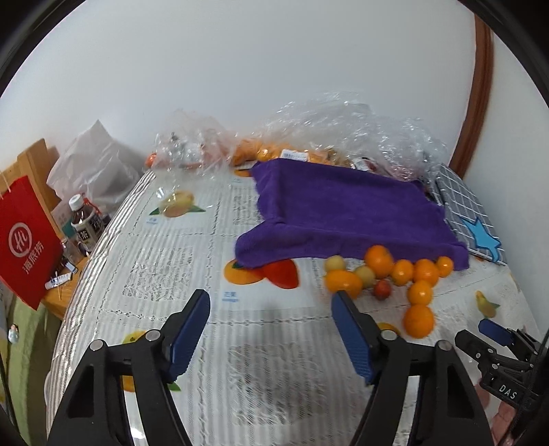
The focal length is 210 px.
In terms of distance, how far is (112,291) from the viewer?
18.6cm

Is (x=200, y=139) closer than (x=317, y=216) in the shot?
No

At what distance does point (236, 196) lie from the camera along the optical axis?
341 mm

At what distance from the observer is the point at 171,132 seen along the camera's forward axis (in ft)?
1.11

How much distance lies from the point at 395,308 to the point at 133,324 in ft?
0.95

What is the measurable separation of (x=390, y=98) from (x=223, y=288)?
614 millimetres

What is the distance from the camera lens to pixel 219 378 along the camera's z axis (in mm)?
144

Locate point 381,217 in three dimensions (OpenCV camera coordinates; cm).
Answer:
(19.1, -3.4, 33.5)

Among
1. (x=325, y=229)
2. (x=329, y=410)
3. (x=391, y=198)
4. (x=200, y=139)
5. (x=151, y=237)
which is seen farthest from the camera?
(x=391, y=198)

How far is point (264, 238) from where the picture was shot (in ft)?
0.77

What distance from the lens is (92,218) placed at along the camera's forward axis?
28.7 cm

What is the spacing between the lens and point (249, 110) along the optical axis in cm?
44.4

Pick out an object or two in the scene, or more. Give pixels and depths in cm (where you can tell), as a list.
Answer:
- red shopping bag (24,240)
- drink bottle (84,219)
- fruit-print tablecloth (164,260): 22.8 cm

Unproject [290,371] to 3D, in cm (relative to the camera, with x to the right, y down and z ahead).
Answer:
(1.5, 11.6, 15.5)

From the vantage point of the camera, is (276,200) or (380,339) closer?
(380,339)

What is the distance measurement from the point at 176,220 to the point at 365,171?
0.37 meters

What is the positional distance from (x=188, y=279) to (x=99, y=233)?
0.27 meters

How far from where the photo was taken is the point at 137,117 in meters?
0.41
